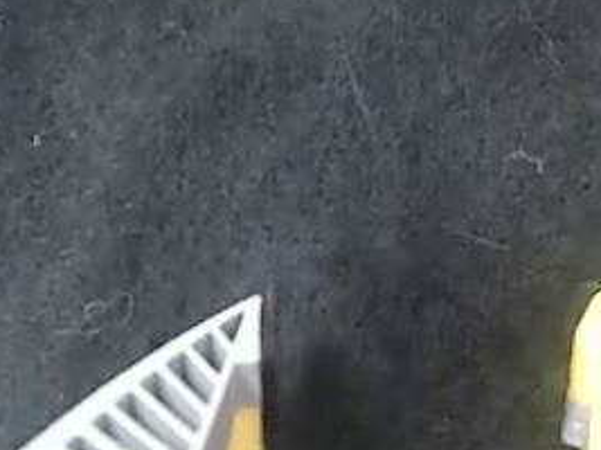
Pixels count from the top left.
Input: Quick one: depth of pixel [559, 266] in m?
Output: About 0.133 metres
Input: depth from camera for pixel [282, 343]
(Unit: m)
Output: About 0.136 metres
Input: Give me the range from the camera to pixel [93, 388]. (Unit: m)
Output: About 0.139 metres
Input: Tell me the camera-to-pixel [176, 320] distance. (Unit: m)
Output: About 0.138 metres
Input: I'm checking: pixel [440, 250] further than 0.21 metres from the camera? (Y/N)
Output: N
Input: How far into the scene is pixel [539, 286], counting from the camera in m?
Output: About 0.133 metres
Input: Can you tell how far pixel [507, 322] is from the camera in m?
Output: About 0.133 metres
